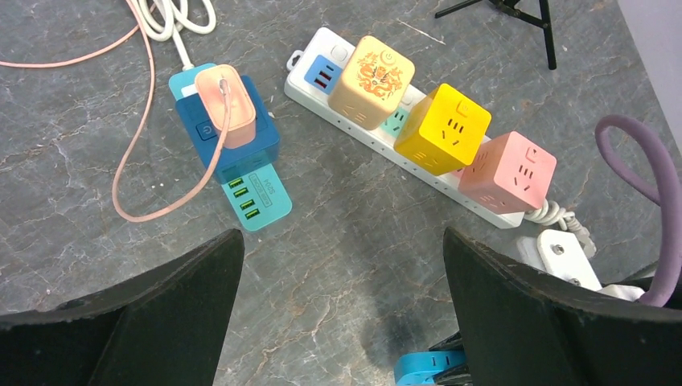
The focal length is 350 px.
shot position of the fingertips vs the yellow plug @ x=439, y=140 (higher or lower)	lower
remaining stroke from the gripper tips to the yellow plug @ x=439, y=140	15.1 cm
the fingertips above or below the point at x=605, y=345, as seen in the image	above
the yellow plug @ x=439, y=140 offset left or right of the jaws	right: 8.5 cm
